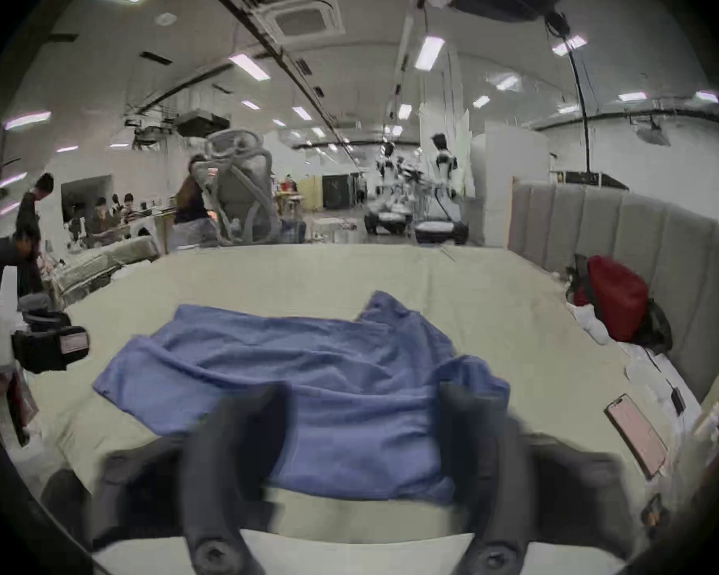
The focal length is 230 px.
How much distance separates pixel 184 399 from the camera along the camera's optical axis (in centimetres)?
23.4

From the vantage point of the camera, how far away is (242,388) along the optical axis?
0.277m

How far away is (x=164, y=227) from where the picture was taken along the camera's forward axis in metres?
1.893

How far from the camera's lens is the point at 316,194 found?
6.538m

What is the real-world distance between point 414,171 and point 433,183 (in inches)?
10.89

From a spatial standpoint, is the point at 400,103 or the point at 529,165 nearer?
the point at 529,165

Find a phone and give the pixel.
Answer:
(636, 434)

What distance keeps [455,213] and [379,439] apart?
3.081 m

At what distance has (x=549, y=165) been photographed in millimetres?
2070

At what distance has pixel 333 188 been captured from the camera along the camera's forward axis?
6.532m

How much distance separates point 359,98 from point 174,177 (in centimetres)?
644.2

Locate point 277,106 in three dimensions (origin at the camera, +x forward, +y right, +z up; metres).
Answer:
(5.399, -2.607, 5.689)

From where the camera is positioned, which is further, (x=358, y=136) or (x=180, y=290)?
(x=358, y=136)

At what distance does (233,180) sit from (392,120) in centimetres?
713.9

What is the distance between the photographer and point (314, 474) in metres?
0.177

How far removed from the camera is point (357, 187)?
652.5 cm

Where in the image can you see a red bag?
(614, 299)

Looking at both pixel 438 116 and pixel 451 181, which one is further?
pixel 438 116

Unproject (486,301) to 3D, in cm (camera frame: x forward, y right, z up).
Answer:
(51.3, 31.5, -3.6)
